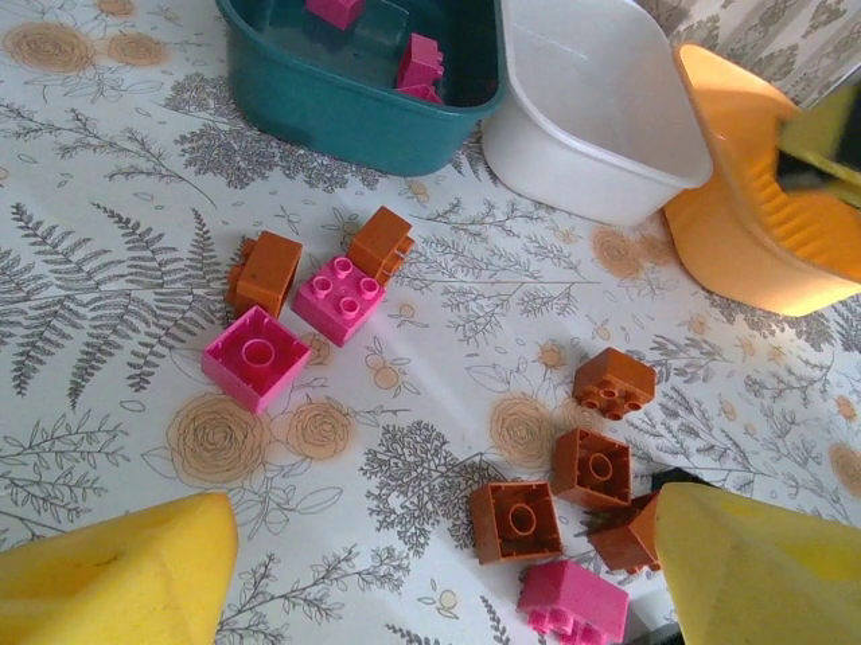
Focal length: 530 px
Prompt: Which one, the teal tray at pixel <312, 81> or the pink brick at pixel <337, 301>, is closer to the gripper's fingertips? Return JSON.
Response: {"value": "pink brick"}

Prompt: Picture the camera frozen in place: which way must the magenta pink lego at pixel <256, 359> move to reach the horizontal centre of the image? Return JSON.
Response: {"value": "right"}

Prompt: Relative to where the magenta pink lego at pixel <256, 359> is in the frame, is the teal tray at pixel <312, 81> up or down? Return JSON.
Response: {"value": "up"}

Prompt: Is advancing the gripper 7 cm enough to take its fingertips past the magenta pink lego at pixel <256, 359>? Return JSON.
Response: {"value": false}

